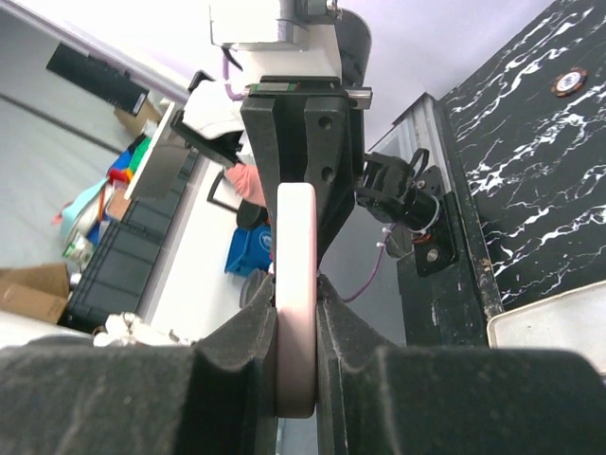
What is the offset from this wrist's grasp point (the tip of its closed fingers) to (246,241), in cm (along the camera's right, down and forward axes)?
(-37.4, 4.6, 231.0)

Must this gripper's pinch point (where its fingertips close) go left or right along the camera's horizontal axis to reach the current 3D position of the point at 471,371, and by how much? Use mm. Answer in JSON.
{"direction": "right", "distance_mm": 16}

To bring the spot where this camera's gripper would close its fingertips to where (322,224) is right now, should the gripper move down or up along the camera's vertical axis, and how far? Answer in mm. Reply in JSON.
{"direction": "up", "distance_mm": 25}

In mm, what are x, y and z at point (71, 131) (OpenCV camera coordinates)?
(-1751, -754, 2772)

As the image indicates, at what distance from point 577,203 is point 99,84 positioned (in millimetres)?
945

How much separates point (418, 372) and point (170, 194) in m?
2.779

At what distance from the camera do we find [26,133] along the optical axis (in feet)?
8.489

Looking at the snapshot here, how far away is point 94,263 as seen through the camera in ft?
6.943

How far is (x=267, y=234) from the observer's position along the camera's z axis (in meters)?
2.507

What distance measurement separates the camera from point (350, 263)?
2.441ft

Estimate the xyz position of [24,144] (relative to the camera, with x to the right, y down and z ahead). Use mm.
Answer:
(-1937, -601, 2543)

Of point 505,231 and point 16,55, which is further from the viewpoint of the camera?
point 16,55

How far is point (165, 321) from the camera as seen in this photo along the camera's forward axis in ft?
7.197

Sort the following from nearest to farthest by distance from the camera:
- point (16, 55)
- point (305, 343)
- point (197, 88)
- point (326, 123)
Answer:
point (305, 343) < point (326, 123) < point (197, 88) < point (16, 55)

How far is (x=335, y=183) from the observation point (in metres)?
0.251

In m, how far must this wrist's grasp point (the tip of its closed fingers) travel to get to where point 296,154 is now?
0.118

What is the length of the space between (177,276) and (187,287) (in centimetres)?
9.4

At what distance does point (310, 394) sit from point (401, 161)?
18.37 inches

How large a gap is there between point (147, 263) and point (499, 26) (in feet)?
7.166

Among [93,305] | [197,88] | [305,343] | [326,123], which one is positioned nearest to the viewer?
[305,343]

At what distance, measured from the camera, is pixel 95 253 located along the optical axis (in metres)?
2.142

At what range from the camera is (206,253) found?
256.0 centimetres

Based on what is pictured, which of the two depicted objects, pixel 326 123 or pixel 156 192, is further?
pixel 156 192

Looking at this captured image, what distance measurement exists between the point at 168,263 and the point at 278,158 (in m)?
2.321

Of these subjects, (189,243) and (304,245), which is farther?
(189,243)

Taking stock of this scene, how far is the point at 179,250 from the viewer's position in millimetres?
2462

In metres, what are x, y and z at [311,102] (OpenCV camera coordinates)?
(0.005, -0.073, 0.211)
